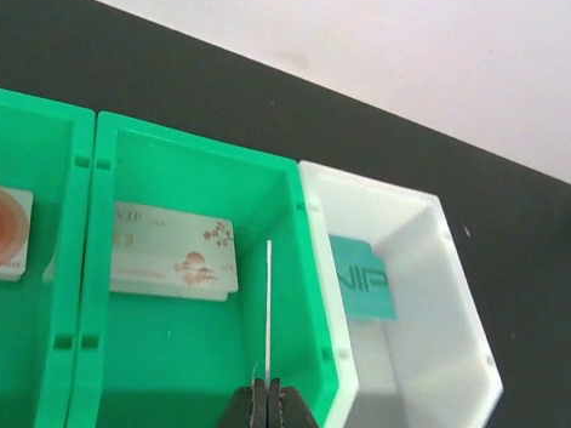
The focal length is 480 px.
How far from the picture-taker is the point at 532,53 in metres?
0.52

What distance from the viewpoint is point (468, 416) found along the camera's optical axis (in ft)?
0.94

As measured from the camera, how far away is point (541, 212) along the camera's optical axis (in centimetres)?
59.4

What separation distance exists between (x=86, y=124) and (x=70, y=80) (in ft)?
0.46

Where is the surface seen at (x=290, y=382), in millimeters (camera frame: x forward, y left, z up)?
(247, -3, -89)

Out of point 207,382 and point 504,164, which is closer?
point 207,382

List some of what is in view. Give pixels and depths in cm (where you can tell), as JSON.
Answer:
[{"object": "white bin", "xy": [475, 354], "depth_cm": 29.3}, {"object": "thin card", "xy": [268, 298]}, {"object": "green bin", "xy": [95, 318], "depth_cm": 18.4}]

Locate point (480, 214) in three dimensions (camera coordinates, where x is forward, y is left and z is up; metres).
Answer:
(0.524, -0.211, -0.001)

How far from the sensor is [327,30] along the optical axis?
472 mm

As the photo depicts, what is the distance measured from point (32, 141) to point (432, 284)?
0.27 metres

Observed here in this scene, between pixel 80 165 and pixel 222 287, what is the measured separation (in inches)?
4.55

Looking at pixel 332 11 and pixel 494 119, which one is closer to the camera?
pixel 332 11

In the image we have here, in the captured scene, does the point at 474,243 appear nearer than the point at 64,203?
No

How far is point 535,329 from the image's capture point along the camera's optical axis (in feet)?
1.50

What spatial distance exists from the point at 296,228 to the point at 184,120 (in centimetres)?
16.7

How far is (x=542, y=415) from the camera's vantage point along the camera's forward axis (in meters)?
0.40

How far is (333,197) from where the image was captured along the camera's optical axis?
323mm

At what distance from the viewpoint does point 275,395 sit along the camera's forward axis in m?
0.08
